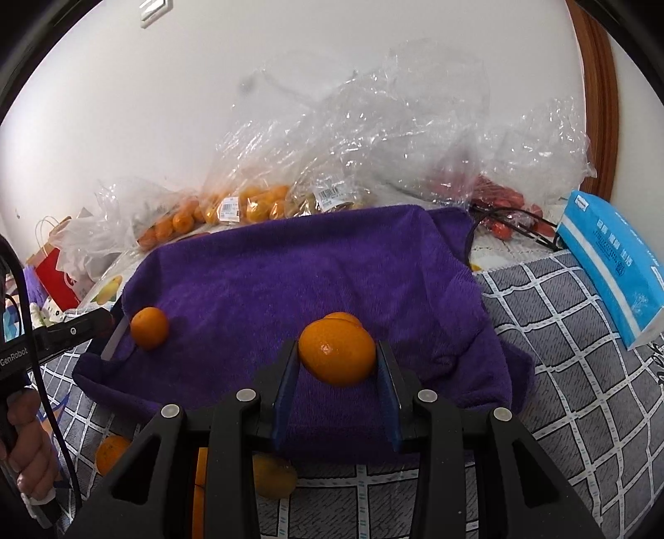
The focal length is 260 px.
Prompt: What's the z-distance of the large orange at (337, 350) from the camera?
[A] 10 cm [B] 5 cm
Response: A

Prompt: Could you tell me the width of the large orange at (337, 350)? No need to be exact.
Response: 4 cm.

